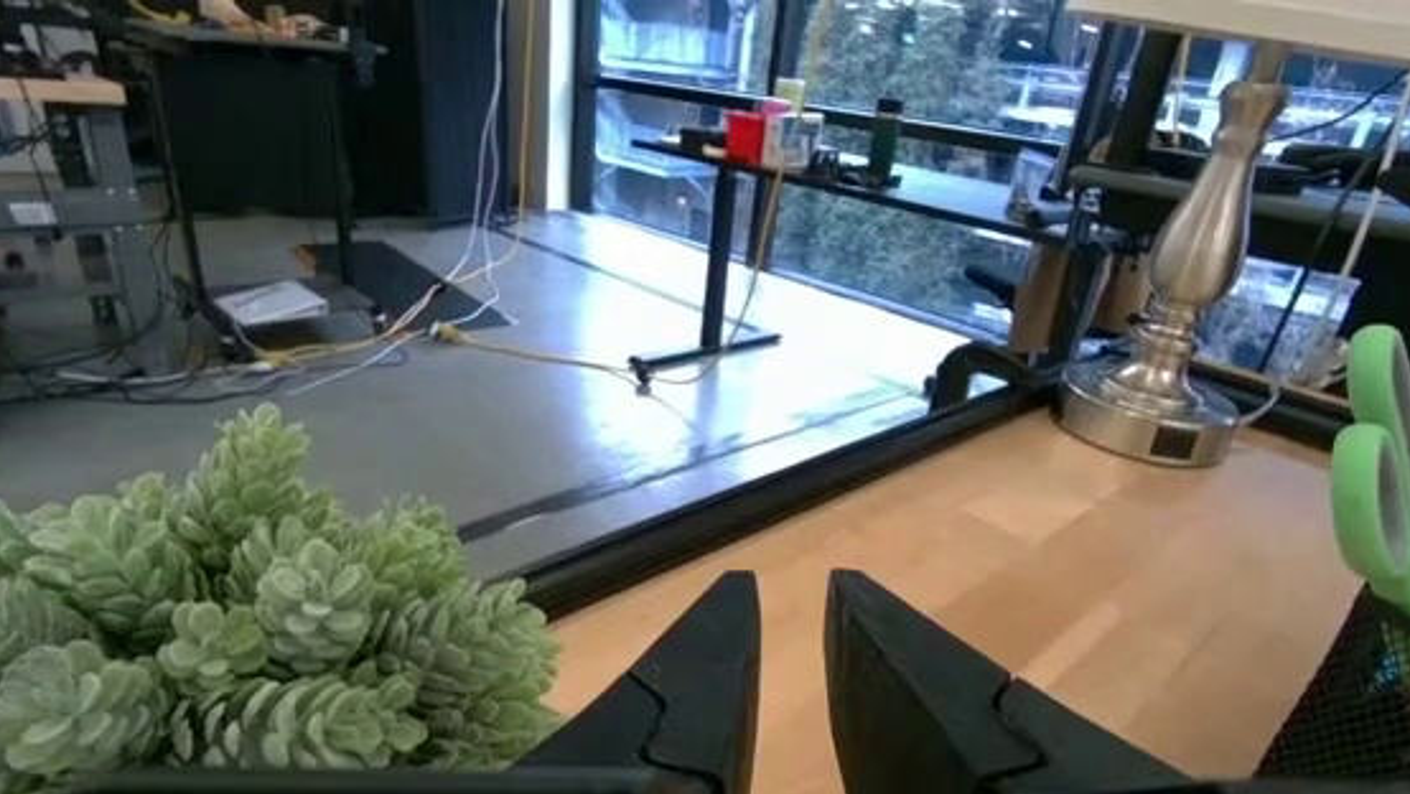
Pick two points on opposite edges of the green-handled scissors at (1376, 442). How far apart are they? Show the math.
Physical span ≈ 8.0 cm
Endpoints: (1370, 326), (1384, 598)
Apparent span = sqrt((1384 - 1370)^2 + (598 - 326)^2) = 272 px
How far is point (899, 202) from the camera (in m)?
2.249
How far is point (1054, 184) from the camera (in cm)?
198.9
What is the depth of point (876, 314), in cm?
406.8
